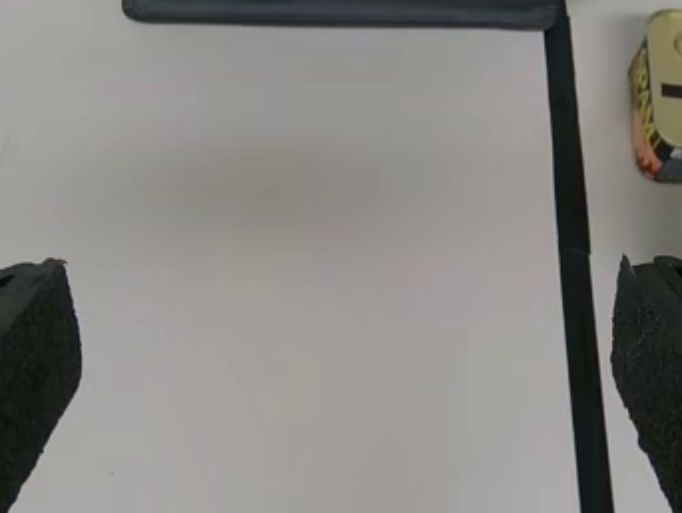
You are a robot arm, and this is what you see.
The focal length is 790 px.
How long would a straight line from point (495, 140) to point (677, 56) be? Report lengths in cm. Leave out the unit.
12.2
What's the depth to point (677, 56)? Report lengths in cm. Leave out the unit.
46.3
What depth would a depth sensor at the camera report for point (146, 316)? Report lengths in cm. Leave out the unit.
46.6
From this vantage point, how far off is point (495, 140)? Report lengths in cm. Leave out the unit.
49.8
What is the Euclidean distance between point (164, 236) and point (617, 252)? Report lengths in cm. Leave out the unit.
27.5
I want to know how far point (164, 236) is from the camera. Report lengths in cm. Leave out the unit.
48.6
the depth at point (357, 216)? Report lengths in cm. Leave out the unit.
48.3
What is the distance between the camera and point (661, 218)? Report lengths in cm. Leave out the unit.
47.1
